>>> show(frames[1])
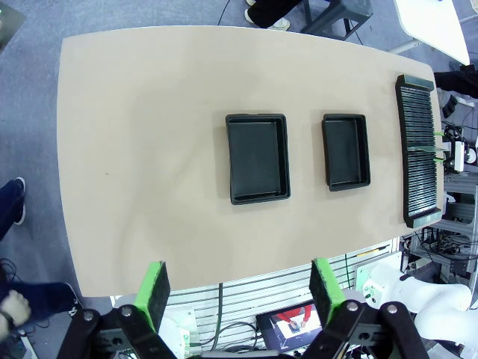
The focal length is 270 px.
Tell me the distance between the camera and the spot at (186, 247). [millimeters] 573 millimetres
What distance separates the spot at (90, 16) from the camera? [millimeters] 1169 millimetres
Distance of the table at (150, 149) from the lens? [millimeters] 538 millimetres
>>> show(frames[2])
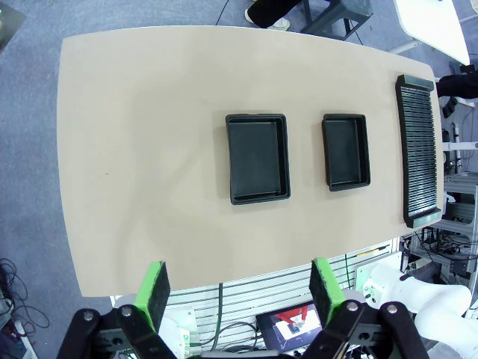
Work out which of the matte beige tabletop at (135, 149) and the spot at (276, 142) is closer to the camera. the matte beige tabletop at (135, 149)
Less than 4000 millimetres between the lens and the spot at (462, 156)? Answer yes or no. yes
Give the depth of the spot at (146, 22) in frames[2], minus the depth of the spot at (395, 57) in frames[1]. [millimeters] 571 millimetres
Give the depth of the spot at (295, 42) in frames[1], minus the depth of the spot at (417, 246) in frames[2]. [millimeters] -1193 millimetres
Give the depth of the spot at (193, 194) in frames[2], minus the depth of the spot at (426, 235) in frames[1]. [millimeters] -1231 millimetres
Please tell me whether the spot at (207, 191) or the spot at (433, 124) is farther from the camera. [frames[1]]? the spot at (433, 124)
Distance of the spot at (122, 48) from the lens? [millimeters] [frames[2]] 500 millimetres
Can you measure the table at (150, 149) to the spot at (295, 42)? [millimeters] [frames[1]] 443 millimetres
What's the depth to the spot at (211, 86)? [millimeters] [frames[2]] 562 millimetres
